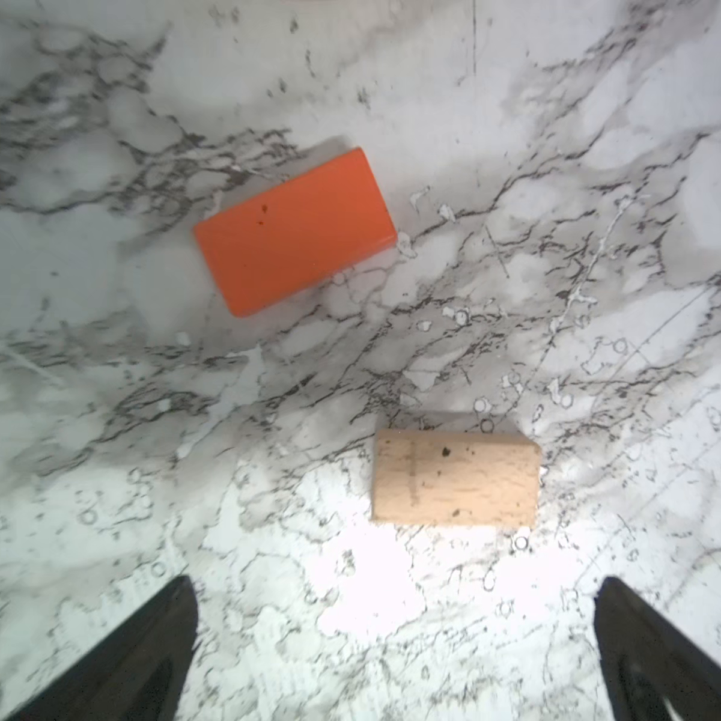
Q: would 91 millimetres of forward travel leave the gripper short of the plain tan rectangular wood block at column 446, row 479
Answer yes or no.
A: No.
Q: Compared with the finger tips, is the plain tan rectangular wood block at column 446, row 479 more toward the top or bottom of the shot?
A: Top.
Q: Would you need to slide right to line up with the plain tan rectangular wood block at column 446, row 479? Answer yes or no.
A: Yes.
